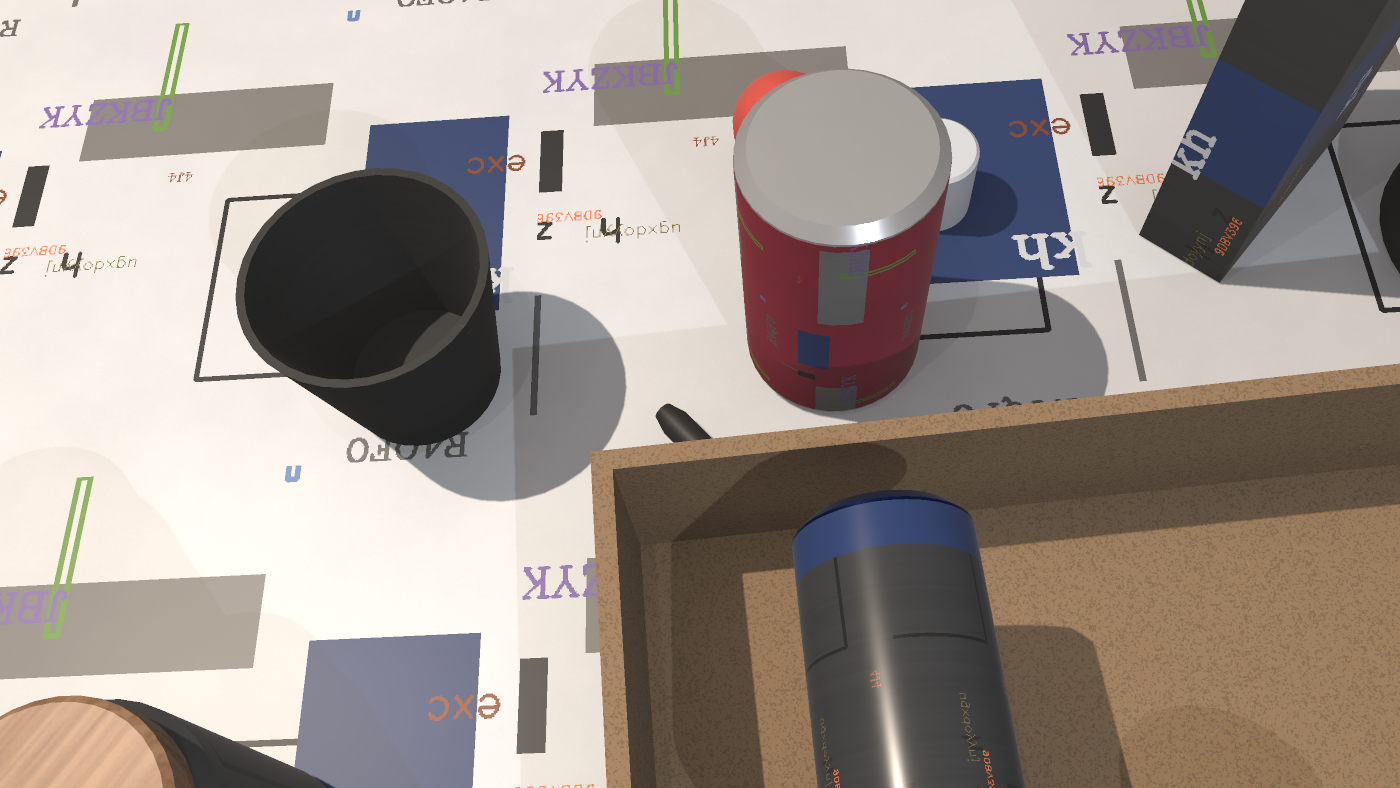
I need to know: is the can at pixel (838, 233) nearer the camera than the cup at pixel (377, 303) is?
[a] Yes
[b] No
[a]
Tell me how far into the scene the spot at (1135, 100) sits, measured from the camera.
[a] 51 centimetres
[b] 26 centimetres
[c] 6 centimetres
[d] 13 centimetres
[a]
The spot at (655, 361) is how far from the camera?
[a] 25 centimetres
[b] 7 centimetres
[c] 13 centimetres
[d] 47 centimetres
[d]
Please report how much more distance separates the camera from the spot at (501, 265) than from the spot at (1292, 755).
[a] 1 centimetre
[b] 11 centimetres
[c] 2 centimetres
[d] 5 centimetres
[b]
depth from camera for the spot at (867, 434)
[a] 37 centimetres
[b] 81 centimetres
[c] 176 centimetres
[a]
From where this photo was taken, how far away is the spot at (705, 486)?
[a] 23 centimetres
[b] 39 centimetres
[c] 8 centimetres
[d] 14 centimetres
[b]
